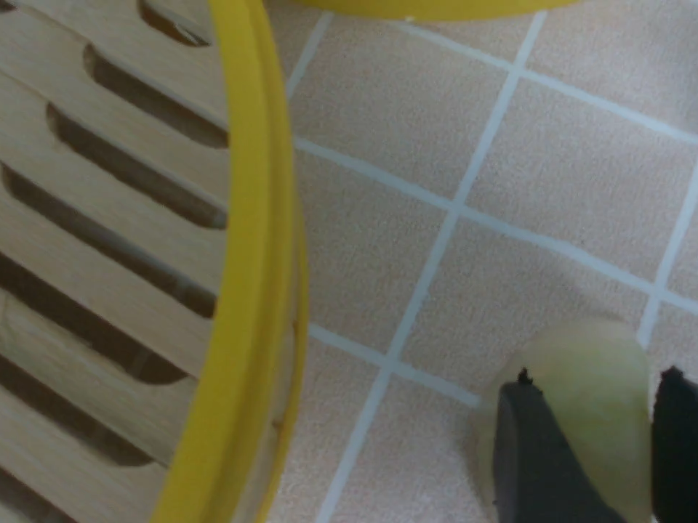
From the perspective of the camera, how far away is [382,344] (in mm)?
153

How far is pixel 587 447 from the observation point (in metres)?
0.12

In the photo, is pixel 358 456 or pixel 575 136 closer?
pixel 358 456

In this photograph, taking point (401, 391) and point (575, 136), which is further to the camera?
point (575, 136)

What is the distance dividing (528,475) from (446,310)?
0.232 ft

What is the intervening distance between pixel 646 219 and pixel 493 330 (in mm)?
48

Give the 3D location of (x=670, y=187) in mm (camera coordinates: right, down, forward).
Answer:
(80, -18, 166)

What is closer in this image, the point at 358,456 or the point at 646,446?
the point at 646,446

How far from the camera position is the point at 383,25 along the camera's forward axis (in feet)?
0.59

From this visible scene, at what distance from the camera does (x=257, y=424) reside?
0.08 metres

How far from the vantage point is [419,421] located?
0.15 metres

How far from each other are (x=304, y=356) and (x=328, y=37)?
87mm

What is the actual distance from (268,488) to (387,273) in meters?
0.06

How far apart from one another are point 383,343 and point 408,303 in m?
0.01

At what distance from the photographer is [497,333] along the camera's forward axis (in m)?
0.15

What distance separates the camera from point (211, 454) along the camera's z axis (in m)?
0.08

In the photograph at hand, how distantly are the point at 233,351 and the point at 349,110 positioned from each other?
0.340 feet

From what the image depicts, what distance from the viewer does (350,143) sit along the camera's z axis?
16.9 cm

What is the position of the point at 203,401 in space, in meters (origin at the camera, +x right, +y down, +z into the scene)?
(-0.018, 0.017, 0.080)

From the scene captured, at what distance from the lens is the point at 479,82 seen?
17.6 cm

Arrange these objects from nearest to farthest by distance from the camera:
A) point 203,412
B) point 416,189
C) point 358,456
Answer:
point 203,412 < point 358,456 < point 416,189

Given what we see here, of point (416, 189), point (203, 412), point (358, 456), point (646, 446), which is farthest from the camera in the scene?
point (416, 189)

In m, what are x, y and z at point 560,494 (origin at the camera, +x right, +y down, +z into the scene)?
(0.027, 0.029, 0.083)
